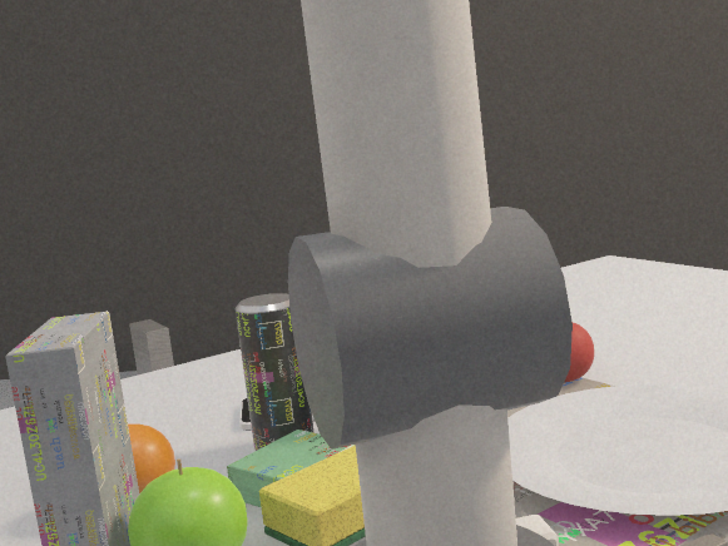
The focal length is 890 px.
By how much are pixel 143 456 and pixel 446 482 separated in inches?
12.60

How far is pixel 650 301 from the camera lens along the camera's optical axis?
1130 mm

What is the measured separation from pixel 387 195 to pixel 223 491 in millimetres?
257

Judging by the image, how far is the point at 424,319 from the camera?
399 mm

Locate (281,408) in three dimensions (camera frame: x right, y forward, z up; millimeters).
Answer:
(-69, 746, -114)

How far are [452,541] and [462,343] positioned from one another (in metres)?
0.104

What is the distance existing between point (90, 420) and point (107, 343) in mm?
72

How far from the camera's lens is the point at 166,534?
1.783 feet

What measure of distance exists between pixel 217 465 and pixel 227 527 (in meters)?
0.208

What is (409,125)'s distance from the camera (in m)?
0.399

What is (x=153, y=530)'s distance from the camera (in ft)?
1.791

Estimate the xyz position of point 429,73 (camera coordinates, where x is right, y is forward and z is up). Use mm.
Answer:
(29, 399, 90)

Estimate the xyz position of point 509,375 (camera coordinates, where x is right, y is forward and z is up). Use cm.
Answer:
(6.9, 41.7, -4.8)

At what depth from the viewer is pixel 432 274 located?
0.407 meters

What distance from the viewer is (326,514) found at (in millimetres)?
577

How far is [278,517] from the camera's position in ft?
1.982

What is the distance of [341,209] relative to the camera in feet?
1.380
